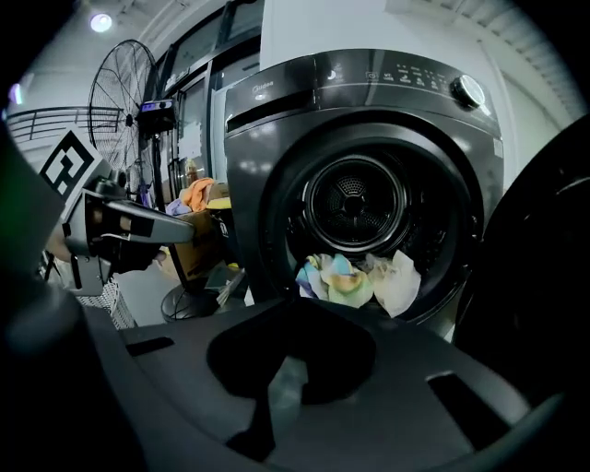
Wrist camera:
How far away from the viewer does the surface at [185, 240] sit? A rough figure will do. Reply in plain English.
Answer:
Judging by eye, the surface at [185, 240] is 14 cm from the camera.
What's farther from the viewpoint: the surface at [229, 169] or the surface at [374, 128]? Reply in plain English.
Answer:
Of the surface at [229, 169] and the surface at [374, 128], the more remote from the camera is the surface at [229, 169].
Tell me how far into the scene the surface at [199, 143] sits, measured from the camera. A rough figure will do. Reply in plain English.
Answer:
The surface at [199, 143] sits 143 cm from the camera.
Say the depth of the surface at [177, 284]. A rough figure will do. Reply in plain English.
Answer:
The surface at [177, 284] has a depth from the camera of 80 cm.
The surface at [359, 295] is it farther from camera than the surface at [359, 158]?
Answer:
no
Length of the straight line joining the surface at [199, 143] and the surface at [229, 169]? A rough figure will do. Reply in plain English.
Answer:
The surface at [229, 169] lies at a distance from the surface at [199, 143] of about 192 cm.
